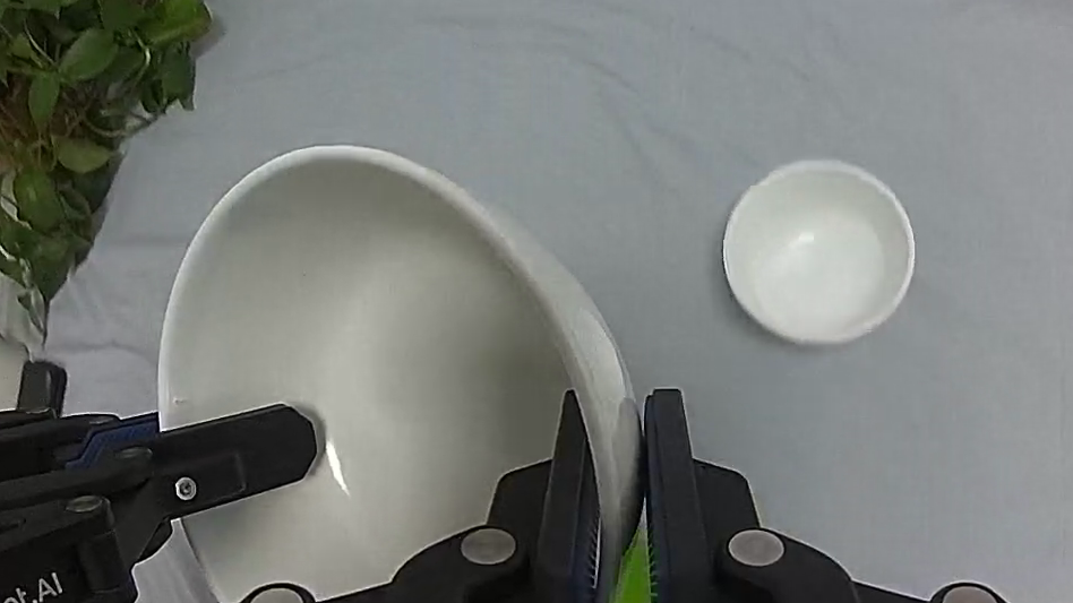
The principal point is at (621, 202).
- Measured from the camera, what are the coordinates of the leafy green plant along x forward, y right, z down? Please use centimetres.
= (60.9, -70.7, -23.3)
